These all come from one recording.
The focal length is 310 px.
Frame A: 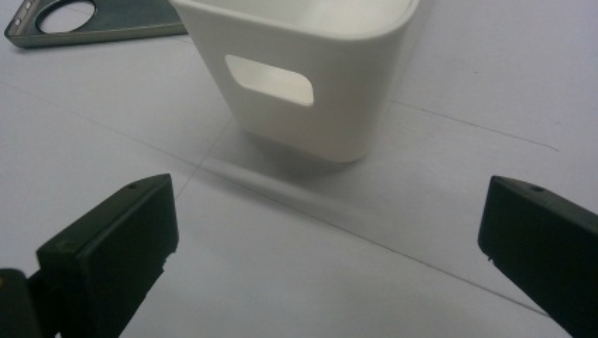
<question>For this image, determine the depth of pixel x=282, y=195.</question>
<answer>roughly 17.7cm</answer>
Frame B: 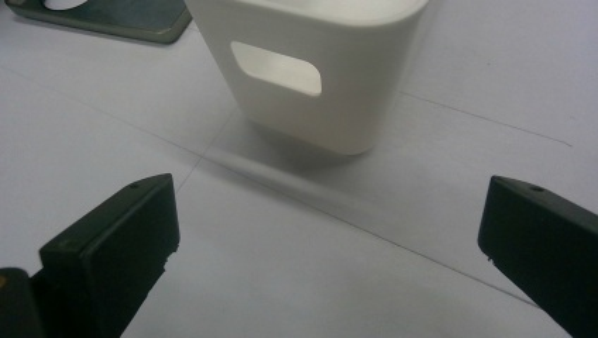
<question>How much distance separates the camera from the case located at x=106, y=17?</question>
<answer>roughly 25.3cm</answer>
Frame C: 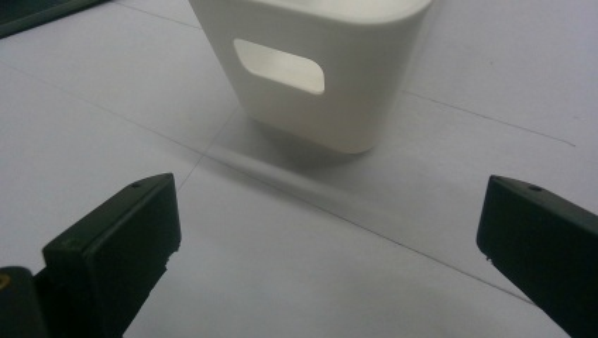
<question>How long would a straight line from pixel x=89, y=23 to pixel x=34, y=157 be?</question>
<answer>roughly 13.0cm</answer>
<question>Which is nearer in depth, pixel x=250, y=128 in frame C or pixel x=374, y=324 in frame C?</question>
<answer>pixel x=374, y=324 in frame C</answer>
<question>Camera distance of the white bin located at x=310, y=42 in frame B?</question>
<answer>roughly 10.2cm</answer>
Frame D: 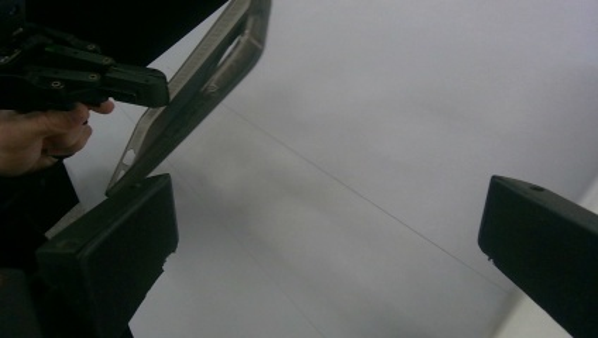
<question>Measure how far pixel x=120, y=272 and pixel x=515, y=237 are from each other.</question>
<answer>roughly 9.6cm</answer>
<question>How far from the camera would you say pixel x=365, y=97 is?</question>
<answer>roughly 29.6cm</answer>
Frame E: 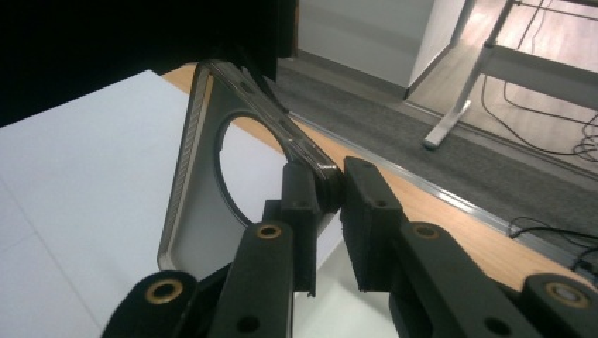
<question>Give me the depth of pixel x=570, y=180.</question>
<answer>roughly 137.3cm</answer>
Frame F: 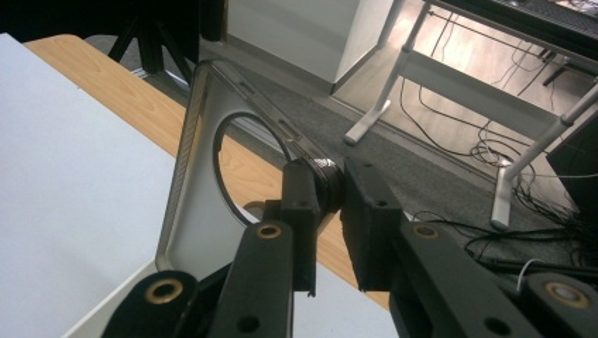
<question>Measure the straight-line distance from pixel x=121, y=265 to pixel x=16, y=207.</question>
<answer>roughly 13.7cm</answer>
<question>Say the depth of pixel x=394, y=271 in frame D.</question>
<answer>roughly 20.1cm</answer>
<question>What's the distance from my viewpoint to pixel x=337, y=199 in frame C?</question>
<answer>roughly 16.8cm</answer>
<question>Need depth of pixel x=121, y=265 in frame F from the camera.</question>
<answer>roughly 30.9cm</answer>
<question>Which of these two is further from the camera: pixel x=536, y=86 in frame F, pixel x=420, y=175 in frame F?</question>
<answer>pixel x=536, y=86 in frame F</answer>
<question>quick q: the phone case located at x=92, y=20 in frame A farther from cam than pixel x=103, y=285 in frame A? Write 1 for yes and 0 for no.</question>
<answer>1</answer>
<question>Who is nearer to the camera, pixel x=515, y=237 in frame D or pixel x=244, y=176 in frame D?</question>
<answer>pixel x=515, y=237 in frame D</answer>
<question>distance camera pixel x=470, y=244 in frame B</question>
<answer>roughly 15.3cm</answer>
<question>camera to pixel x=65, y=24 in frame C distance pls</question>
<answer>roughly 25.9cm</answer>
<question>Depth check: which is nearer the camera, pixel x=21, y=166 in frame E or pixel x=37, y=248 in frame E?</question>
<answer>pixel x=37, y=248 in frame E</answer>
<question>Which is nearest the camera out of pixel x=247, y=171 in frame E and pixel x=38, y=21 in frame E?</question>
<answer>pixel x=247, y=171 in frame E</answer>
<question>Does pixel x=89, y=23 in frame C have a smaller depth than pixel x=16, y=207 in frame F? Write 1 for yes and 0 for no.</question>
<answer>1</answer>
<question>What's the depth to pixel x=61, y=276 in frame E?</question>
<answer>roughly 33.2cm</answer>
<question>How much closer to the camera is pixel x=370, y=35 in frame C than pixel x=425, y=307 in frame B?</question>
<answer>5.1cm</answer>
